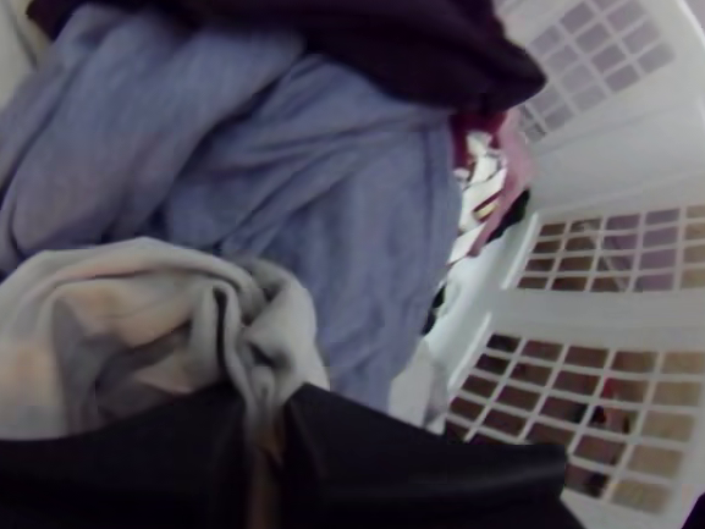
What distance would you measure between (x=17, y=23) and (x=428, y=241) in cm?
20.8

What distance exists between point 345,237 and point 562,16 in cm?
28.9

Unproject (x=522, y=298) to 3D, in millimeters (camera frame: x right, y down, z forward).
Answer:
(148, 28, 344)

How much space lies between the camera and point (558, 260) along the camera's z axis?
35.7 cm

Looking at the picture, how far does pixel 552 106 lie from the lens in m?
0.35

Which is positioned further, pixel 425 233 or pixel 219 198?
pixel 425 233

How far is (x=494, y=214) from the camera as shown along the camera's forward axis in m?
0.25

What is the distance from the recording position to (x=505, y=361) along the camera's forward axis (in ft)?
1.07

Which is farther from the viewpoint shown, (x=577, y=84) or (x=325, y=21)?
(x=577, y=84)

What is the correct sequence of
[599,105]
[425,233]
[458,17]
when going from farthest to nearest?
[599,105]
[425,233]
[458,17]

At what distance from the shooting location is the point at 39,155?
0.324 ft

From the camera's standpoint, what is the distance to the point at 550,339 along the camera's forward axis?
310 mm

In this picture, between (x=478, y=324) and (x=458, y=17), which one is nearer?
(x=458, y=17)

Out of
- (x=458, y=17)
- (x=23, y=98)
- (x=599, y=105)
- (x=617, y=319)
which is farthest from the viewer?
(x=599, y=105)

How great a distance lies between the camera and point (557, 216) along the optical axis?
39.3cm

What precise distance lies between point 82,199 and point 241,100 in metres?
0.06

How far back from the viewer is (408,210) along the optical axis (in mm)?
191

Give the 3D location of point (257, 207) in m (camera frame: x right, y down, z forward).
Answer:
(-0.036, -0.022, 0.159)

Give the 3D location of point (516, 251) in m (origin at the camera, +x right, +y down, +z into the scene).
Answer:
(0.155, -0.013, 0.377)

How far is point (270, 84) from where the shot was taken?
0.14 m

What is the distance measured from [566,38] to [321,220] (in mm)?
294

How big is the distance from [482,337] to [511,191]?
0.14 meters

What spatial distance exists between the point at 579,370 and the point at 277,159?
0.859 ft
